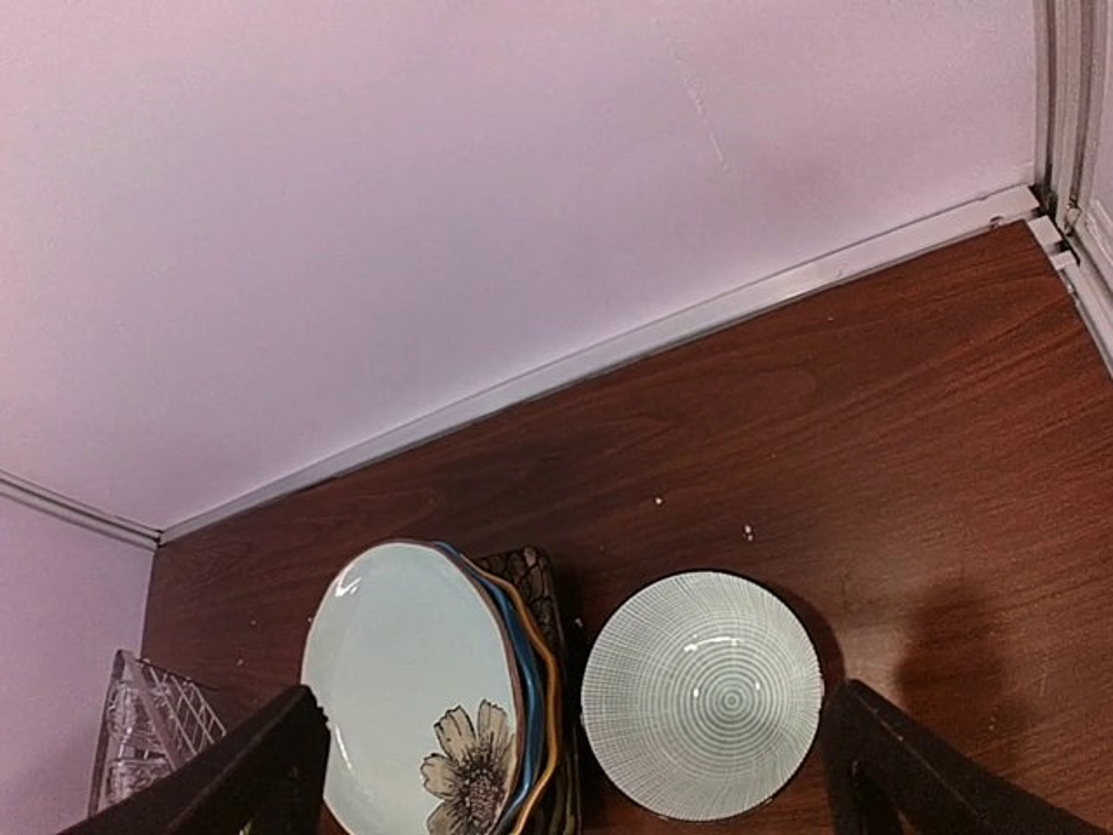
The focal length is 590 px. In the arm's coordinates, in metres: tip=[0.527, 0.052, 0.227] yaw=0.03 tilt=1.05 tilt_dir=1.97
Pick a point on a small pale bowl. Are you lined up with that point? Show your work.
Small pale bowl: pixel (701, 696)
Spot straight below the gripper: (790, 711)
Offset right in the image ≈ -0.045 m
Offset up in the image ≈ 0.012 m
Image right, in the arm's axes = (cos(yaw), sin(yaw)) = (cos(0.03), sin(0.03)) = (1.000, 0.030)
Image up, in the arm's axes = (-sin(yaw), cos(yaw)) = (-0.030, 1.000)
Move = offset right × image right + offset up × image up = -0.045 × (1.000, 0.030) + 0.012 × (-0.030, 1.000) = (-0.045, 0.011) m
New position = tip + move = (0.527, 0.052) + (-0.045, 0.011) = (0.482, 0.063) m
Distance to move = √((-0.045)² + 0.011²) = 0.046 m
Lined up (within 0.02 m)? 0.046 ≥ 0.02, so no
